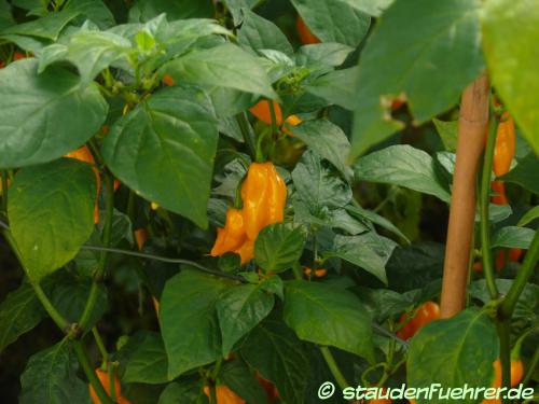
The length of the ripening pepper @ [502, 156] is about 6 cm.
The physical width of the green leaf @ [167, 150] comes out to 6 cm.
